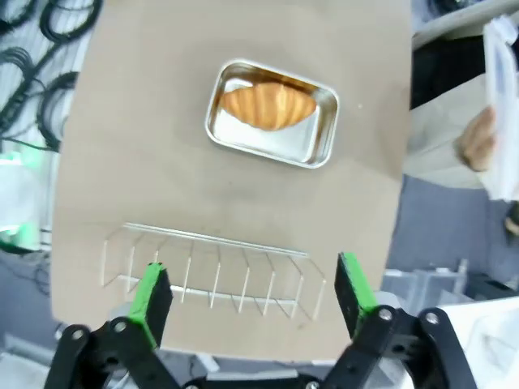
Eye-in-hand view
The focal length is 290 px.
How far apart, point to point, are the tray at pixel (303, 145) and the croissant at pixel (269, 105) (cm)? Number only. 9.6
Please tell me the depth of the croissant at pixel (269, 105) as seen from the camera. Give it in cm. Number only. 41.6
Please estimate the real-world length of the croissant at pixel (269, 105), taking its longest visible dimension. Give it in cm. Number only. 12.4
